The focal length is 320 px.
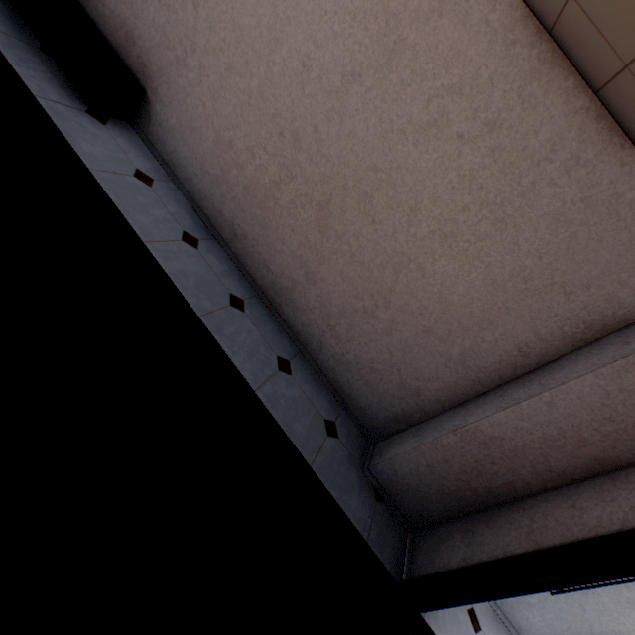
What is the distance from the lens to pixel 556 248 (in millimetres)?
2389

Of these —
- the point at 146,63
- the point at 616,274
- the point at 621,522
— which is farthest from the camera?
the point at 146,63

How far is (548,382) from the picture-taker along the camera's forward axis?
7.78 feet

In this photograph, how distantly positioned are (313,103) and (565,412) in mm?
3142

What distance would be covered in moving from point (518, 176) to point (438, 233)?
666mm

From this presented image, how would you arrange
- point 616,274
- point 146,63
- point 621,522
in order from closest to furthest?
1. point 621,522
2. point 616,274
3. point 146,63

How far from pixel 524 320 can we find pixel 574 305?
0.35 meters

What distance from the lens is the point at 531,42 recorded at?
2148 millimetres

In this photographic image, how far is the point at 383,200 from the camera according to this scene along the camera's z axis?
2.73 meters

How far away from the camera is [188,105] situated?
3.14m

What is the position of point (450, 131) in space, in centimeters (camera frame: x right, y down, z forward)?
(102, -143, 243)

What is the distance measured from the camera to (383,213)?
2756mm

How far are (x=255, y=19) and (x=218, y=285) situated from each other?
7.56 feet

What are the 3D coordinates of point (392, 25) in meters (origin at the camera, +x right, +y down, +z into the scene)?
(0.56, -2.20, 2.39)

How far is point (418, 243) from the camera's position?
2.72 metres

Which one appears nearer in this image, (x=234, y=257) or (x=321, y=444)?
(x=321, y=444)

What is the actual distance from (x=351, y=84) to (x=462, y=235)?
1529 mm

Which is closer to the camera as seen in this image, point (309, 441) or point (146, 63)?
point (309, 441)

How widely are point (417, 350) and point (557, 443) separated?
1.21 m

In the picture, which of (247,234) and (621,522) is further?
(247,234)

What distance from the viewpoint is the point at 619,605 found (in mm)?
2893

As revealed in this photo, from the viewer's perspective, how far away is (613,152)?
84.4 inches

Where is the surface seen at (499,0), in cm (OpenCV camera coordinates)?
(123, -215, 215)
